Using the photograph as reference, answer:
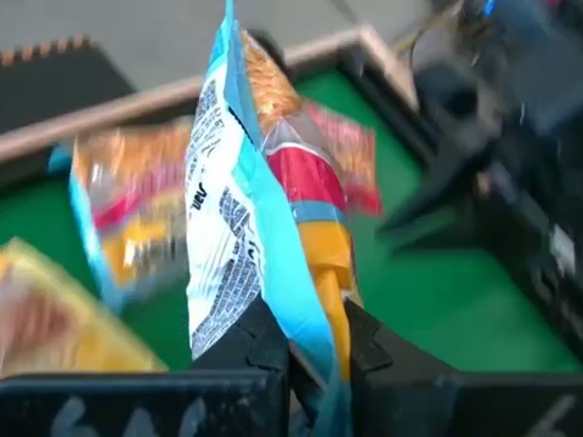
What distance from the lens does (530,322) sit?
20.79 inches

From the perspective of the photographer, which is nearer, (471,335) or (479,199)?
(479,199)

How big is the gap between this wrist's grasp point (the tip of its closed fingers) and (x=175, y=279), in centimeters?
19.7

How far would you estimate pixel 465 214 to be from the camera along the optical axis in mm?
241

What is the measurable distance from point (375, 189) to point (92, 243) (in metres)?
0.270

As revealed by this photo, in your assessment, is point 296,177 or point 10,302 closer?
point 296,177

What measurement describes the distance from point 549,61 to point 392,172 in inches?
12.94

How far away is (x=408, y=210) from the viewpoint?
258 mm

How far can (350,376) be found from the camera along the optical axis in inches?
2.52

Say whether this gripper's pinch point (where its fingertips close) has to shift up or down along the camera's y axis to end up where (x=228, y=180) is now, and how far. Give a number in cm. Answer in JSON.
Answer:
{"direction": "up", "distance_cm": 3.0}

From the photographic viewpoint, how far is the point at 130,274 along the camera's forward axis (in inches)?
9.94

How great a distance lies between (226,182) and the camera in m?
0.098

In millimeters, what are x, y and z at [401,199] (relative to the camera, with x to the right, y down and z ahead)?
(134, -23, 496)

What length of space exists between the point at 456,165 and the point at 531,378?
225 millimetres

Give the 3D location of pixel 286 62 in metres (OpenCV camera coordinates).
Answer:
(-0.007, -0.181, 0.459)

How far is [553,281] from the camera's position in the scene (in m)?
0.548

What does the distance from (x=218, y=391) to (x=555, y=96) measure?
200 millimetres

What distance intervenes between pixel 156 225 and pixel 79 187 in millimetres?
56

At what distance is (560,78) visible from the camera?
0.180m

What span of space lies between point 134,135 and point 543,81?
252mm

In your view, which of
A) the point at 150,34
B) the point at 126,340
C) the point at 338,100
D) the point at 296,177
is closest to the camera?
the point at 296,177

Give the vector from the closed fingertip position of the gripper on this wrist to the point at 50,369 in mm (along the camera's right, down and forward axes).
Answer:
(-127, 59, 83)

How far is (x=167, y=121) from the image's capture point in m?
0.341

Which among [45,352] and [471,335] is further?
[471,335]

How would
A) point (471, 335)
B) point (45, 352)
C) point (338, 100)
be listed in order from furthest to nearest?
point (338, 100), point (471, 335), point (45, 352)

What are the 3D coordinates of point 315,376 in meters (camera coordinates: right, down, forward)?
(0.004, 0.029, 0.072)

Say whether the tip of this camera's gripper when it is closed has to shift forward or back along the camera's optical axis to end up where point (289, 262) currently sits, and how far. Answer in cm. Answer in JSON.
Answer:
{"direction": "back", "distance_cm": 2.9}
